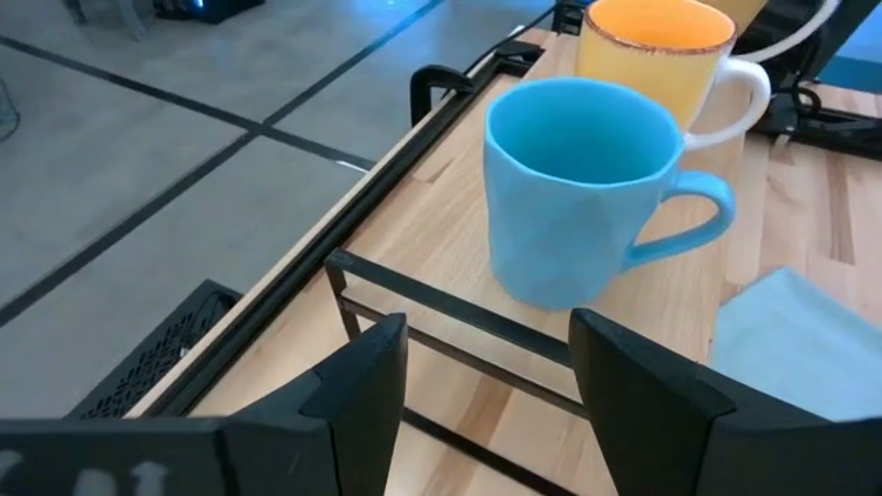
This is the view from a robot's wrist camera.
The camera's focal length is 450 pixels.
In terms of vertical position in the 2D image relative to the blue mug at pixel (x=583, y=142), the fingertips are further down.
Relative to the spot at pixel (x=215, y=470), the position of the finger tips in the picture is higher.
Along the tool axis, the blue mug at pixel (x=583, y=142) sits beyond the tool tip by 5.7 inches.
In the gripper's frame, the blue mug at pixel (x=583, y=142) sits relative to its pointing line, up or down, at 1.2 inches up.
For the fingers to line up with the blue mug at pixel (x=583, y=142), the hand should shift 2.5 inches to the right.
